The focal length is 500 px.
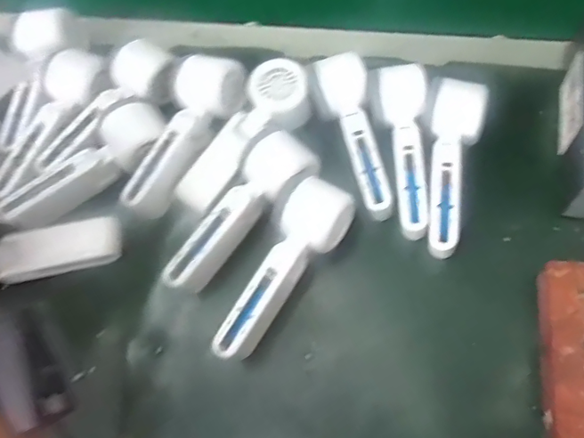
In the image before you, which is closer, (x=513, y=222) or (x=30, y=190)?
(x=513, y=222)

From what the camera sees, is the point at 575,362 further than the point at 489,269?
No

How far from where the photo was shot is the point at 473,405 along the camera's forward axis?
0.39 meters

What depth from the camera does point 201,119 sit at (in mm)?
495

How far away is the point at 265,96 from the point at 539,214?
0.28 meters

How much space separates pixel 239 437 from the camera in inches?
16.70

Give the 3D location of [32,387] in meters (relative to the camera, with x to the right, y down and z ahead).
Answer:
(-0.151, 0.100, 0.333)

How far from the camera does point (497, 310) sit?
41.3 centimetres

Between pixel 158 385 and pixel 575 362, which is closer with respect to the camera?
pixel 575 362

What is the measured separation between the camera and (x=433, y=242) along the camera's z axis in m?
0.41

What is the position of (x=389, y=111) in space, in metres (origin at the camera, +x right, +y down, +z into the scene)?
(0.090, -0.099, 0.447)

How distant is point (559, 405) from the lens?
341 millimetres

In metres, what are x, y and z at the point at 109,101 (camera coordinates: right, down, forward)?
(-0.174, -0.116, 0.523)

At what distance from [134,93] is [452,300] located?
36.8cm

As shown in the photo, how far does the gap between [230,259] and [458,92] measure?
0.850 ft

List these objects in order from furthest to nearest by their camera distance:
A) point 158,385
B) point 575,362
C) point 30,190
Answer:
1. point 30,190
2. point 158,385
3. point 575,362

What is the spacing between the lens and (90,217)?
20.00 inches

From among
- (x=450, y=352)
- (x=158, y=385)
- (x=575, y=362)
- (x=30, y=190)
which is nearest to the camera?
(x=575, y=362)

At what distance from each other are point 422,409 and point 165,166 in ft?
1.02

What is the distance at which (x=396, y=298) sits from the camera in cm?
43.6

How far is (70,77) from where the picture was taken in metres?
0.55

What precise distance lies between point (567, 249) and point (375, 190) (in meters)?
0.18

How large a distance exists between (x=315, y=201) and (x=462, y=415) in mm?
214
